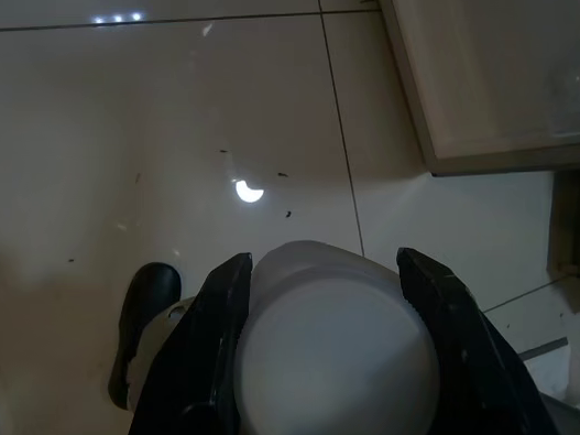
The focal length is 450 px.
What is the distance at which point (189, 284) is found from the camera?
648mm

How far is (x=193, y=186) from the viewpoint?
2.115ft

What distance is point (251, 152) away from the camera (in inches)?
26.73

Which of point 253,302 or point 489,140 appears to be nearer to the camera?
point 253,302

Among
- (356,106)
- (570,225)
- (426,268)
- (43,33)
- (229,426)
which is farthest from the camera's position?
(570,225)

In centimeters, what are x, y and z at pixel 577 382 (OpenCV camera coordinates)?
(60.2, 34.7, 91.9)

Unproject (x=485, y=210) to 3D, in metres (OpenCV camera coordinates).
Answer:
(0.382, -0.013, 0.867)

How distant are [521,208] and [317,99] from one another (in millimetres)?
479

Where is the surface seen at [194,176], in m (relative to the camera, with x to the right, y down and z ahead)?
(-0.138, -0.059, 0.645)

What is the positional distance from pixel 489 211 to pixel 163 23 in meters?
0.667

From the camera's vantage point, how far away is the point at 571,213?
94.1cm

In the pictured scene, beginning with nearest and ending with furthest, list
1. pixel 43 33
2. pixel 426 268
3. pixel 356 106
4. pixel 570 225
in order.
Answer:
pixel 426 268 < pixel 43 33 < pixel 356 106 < pixel 570 225

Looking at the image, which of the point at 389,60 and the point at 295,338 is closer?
the point at 295,338

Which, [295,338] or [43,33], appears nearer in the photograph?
[295,338]

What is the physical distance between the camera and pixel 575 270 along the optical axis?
919mm

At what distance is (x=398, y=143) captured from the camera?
0.794 meters

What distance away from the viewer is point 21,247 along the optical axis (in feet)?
1.849

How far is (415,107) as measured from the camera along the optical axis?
76.3 cm

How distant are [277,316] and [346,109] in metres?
0.701

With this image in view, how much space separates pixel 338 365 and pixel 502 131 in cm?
61.9

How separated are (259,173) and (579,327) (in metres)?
0.783

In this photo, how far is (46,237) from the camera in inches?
22.60

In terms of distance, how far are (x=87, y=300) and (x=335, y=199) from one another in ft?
1.316
